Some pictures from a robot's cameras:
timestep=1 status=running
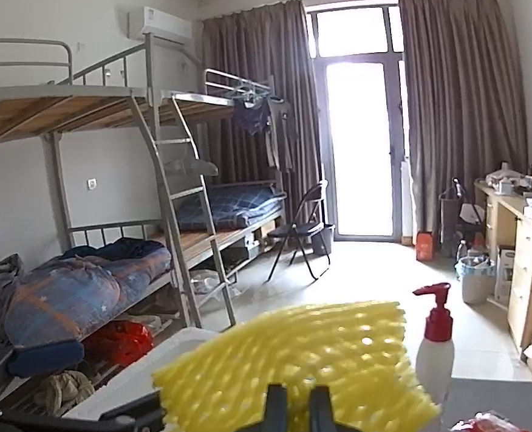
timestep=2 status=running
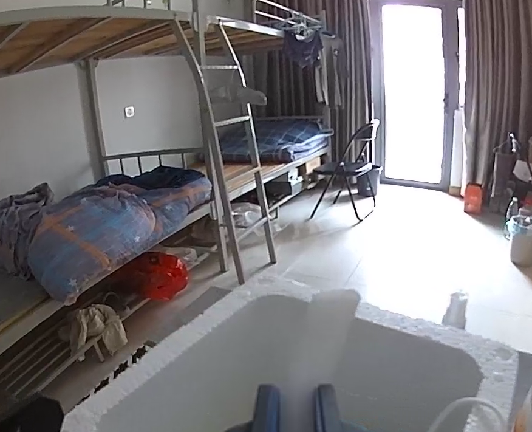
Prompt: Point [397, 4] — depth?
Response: approximately 3.19 m

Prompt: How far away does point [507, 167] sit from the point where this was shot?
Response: approximately 2.62 m

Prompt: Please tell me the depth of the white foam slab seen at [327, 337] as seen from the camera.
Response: approximately 0.13 m

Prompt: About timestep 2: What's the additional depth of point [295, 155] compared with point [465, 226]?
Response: approximately 0.45 m

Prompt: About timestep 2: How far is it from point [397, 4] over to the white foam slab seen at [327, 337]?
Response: approximately 4.01 m

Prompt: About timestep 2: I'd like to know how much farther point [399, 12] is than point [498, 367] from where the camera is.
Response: approximately 3.08 m

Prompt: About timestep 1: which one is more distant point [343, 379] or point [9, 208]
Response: point [9, 208]

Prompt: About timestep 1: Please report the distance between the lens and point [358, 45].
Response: approximately 3.66 m

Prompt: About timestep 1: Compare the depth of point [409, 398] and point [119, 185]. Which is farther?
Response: point [119, 185]

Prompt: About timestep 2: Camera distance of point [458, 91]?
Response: approximately 3.19 m

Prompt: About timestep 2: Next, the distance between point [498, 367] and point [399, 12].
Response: approximately 3.96 m

